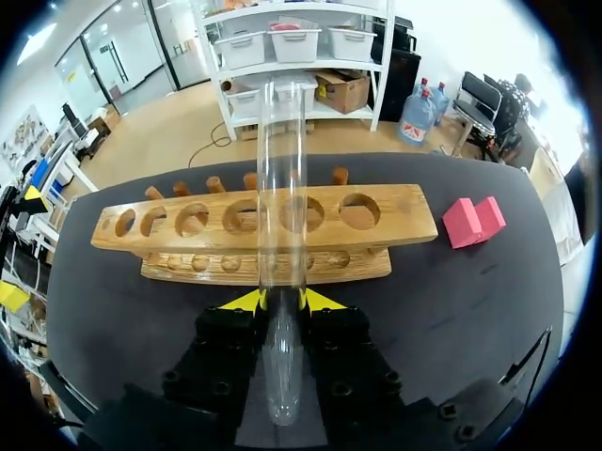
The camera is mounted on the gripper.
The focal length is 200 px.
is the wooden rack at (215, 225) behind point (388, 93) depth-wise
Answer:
no
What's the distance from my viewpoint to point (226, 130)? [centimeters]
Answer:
157.3 centimeters
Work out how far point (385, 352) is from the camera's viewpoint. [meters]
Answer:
0.124 meters
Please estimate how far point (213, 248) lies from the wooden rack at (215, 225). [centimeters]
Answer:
1.2 centimeters
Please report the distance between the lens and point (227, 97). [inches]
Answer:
44.5 inches
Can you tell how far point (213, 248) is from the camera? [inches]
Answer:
3.7 inches
